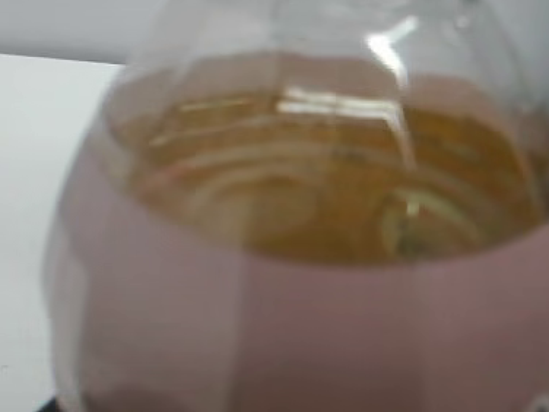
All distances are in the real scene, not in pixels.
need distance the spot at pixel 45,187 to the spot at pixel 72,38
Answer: about 9in
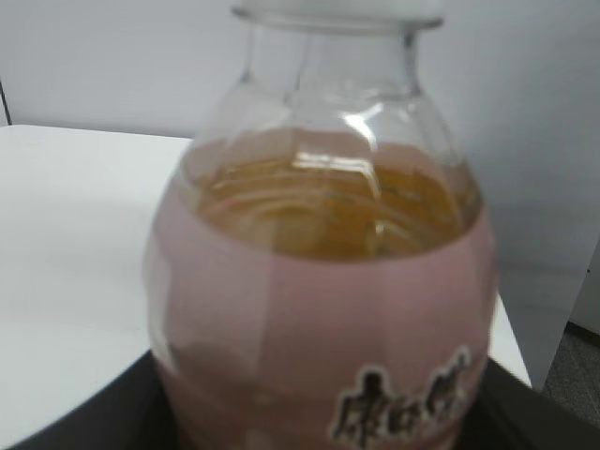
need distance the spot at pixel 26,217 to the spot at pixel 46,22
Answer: about 12in
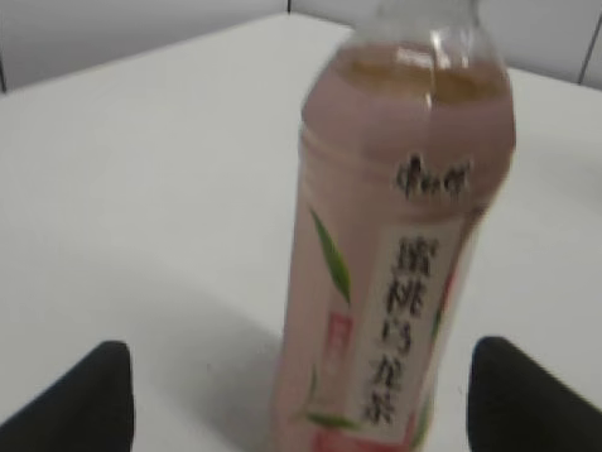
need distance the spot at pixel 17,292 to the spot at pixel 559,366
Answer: about 11in
